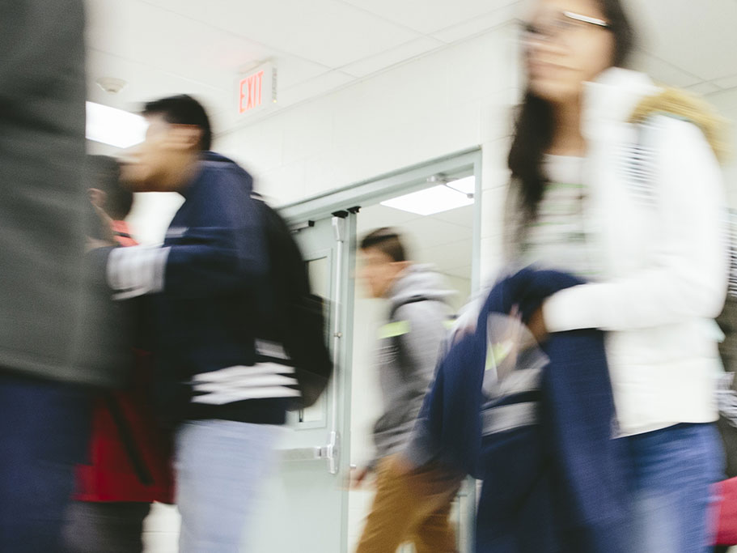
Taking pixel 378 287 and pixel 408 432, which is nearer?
pixel 408 432

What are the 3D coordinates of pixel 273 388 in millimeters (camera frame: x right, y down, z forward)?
(-178, 211, 1995)

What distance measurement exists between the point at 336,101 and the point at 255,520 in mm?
4367

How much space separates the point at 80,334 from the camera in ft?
2.68

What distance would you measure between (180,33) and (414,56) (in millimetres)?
1221

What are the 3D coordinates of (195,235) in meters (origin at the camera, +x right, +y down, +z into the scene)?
(-0.32, -0.08, 1.97)

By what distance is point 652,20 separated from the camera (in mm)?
4898

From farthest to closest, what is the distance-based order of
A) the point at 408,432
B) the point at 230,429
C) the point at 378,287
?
the point at 378,287 → the point at 408,432 → the point at 230,429

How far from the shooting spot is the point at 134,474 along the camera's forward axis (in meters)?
1.98

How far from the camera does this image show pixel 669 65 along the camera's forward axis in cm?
538

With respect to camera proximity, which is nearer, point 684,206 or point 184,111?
point 684,206

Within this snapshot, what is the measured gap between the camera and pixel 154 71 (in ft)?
19.3

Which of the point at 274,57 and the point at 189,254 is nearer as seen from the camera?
the point at 189,254

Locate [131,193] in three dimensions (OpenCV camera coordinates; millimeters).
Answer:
(-526, -183, 2354)

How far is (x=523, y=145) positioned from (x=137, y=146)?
0.93 meters

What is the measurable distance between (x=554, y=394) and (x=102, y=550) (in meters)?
0.90

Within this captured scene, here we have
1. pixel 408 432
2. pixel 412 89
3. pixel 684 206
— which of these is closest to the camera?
pixel 684 206

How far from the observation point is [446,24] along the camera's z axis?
517cm

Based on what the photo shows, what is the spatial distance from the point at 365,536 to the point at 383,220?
22.8 feet

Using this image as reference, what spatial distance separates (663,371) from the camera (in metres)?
1.35

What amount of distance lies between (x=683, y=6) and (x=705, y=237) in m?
3.71

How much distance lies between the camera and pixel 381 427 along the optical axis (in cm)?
323

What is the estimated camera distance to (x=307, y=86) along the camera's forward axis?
6.09 m
